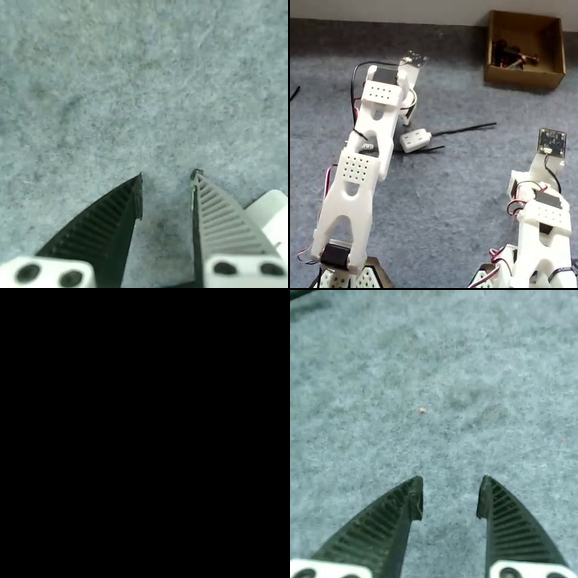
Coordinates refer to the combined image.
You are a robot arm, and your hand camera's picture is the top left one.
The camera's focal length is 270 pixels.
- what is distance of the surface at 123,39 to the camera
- 4.0 inches.
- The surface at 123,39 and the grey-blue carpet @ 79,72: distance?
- 0.9 inches.
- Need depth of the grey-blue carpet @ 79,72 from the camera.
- 4.2 inches.
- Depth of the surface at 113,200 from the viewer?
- 4.3 inches.
